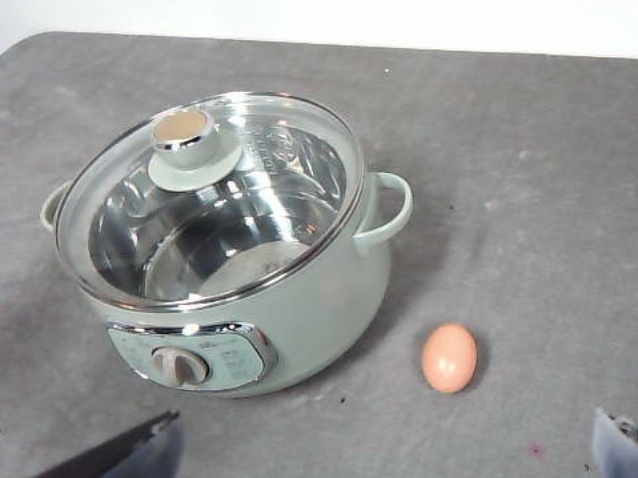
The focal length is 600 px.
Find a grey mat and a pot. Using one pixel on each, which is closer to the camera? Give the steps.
Grey mat: at (634, 195), depth ~ 58.2 cm
Pot: at (232, 301), depth ~ 39.5 cm
Comparison: 39.5 < 58.2
Closer to the camera: pot
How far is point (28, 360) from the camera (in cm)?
55.6
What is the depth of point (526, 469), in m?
0.436
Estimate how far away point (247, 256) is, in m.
0.564
